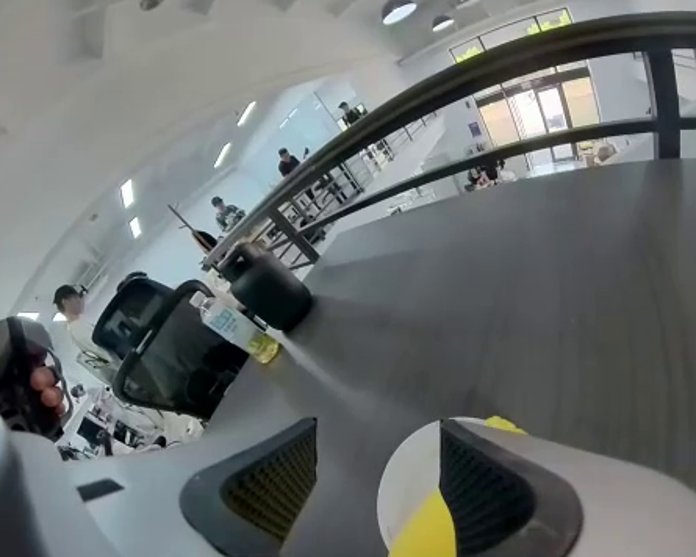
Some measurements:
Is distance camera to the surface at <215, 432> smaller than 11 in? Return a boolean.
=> False
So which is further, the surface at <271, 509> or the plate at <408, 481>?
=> The plate at <408, 481> is the farther one.
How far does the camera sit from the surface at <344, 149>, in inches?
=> The surface at <344, 149> sits about 27.1 in away.
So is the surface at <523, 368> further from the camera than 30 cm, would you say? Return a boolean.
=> False
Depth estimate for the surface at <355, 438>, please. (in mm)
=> 268 mm, roughly.
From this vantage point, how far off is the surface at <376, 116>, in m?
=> I'd say 0.578 m.
